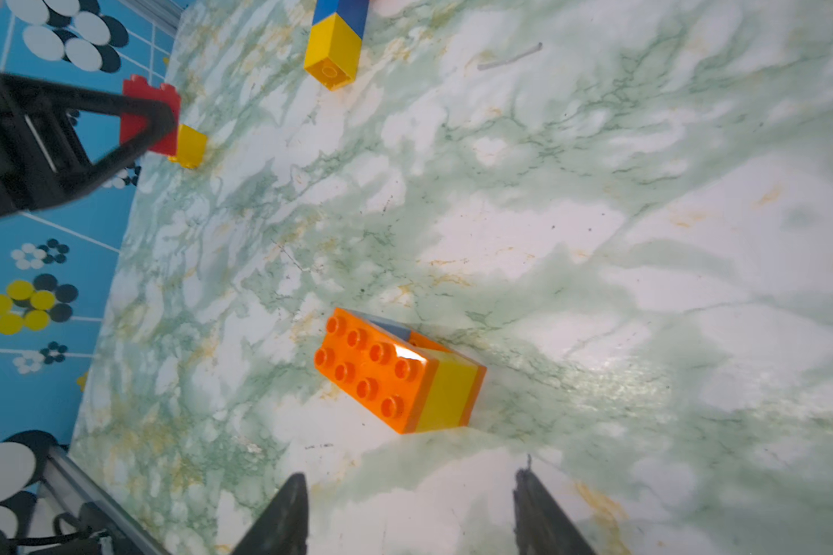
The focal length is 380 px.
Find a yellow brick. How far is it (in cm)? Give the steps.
Location: (331, 61)
Endpoints: (308, 46), (358, 57)
Apparent size = √((358 − 308)² + (57 − 46)²) = 51 px
Actual size ≈ 4.2 cm
Depth = focal length × actual size ÷ apparent size = 380 × 4.2 ÷ 51 = 31.3 cm
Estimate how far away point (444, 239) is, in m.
0.231
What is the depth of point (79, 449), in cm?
48.2
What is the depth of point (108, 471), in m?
0.420
